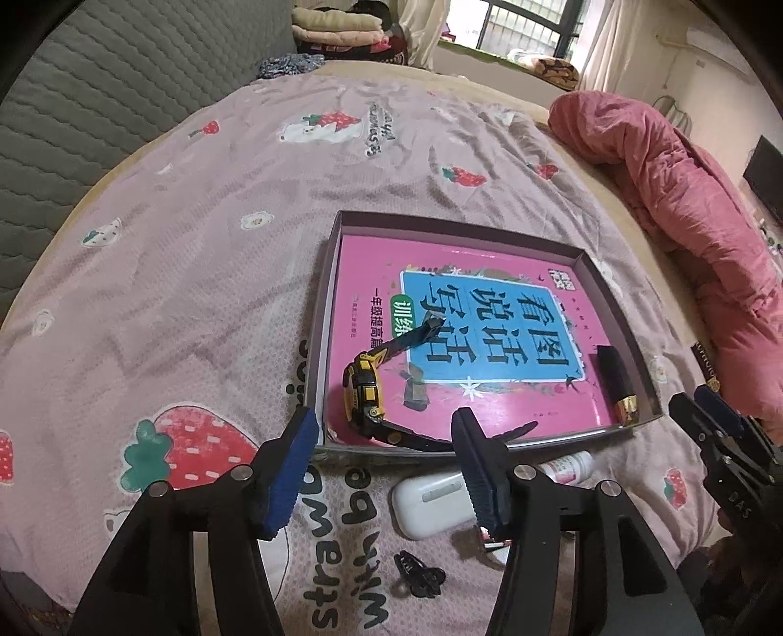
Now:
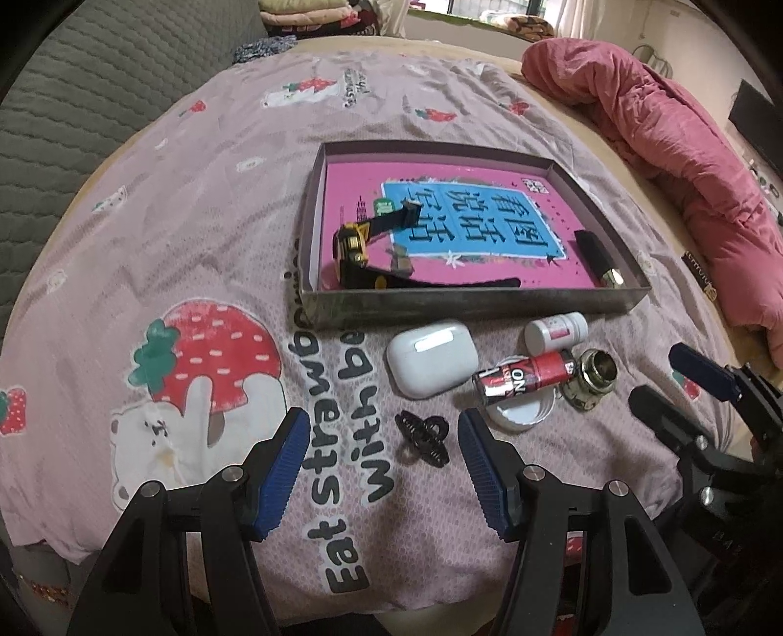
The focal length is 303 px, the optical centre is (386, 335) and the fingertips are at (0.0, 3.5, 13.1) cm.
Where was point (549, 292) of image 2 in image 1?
[562, 440]
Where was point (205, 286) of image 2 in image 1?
[199, 382]
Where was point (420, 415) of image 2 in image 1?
[418, 556]
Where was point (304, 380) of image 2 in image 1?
[306, 522]
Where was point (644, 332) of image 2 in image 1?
[646, 455]
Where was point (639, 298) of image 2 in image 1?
[648, 423]
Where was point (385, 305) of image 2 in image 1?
[395, 460]
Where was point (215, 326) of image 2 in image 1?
[210, 442]
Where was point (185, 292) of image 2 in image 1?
[176, 388]
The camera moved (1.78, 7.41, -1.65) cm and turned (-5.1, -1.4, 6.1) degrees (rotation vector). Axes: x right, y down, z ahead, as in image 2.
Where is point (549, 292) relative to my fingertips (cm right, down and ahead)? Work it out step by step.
Same point in image 1: (562, 440)
Lens distortion: too large to triangulate
Depth ≈ 18.8 cm
Right of the camera ≈ 11.4 cm
Down from the camera ≈ -3.0 cm
Offset = (right, down, depth) − fingertips = (11.4, -3.0, 18.8) − (0.0, 3.5, 13.1) = (11.4, -6.5, 5.7) cm
Would the fingertips close on that exact spot? no
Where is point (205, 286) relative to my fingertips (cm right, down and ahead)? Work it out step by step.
Same point in image 1: (199, 382)
Lens distortion: too large to triangulate
Depth ≈ 21.1 cm
Right of the camera ≈ -14.6 cm
Down from the camera ≈ -4.0 cm
Offset = (right, down, depth) − fingertips = (-14.6, -4.0, 21.1) − (0.0, 3.5, 13.1) = (-14.6, -7.5, 8.0) cm
Would the fingertips close on that exact spot? no
